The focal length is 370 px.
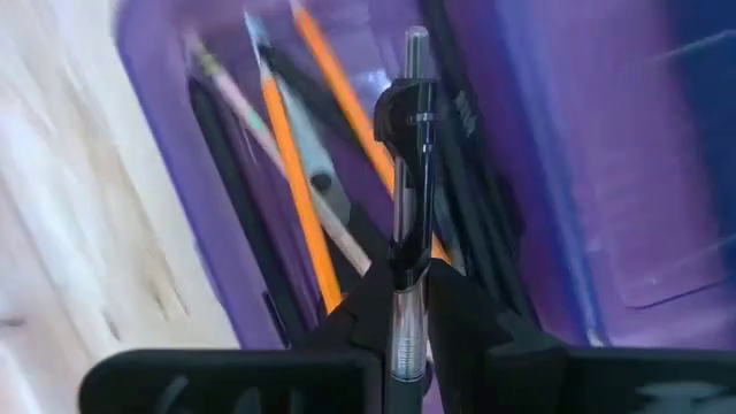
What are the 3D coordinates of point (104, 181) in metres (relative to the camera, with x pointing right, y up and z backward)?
(-0.125, 0.013, -0.174)

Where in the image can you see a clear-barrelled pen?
(404, 174)

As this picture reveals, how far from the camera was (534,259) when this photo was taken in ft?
0.58

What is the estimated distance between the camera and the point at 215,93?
0.16m

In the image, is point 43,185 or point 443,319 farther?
point 43,185

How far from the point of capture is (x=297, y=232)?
7.00 inches

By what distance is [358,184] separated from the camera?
6.80 inches

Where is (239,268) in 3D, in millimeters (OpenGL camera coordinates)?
(-63, -29, -181)

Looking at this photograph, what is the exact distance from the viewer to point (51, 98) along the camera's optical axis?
0.17m

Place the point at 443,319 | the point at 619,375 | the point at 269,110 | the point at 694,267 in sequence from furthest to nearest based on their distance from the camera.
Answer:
the point at 694,267, the point at 269,110, the point at 443,319, the point at 619,375

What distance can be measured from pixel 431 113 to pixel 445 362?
0.178ft

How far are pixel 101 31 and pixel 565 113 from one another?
213 mm

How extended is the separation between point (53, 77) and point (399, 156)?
0.18 meters

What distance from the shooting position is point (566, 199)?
16.8 cm

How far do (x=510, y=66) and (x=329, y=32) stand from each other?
81mm

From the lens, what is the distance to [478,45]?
0.525 feet

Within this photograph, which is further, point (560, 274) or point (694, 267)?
point (694, 267)

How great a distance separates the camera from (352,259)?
6.63 inches
